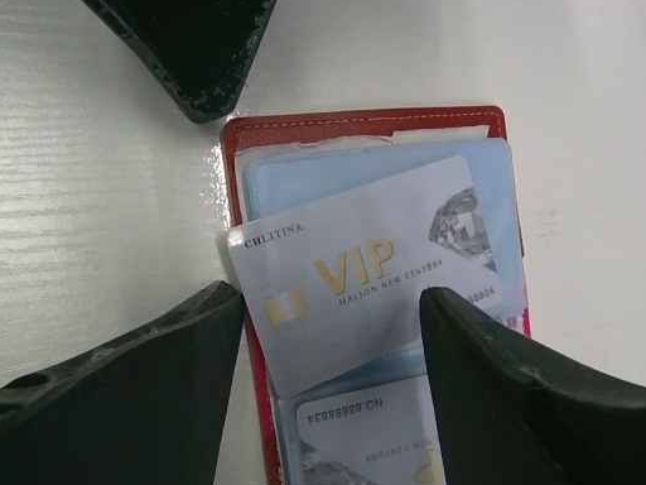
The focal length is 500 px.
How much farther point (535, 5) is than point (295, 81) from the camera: 3 centimeters.
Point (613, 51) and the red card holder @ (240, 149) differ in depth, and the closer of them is the red card holder @ (240, 149).
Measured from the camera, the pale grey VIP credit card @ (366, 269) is 16 centimeters away.
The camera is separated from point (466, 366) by 10 centimeters.
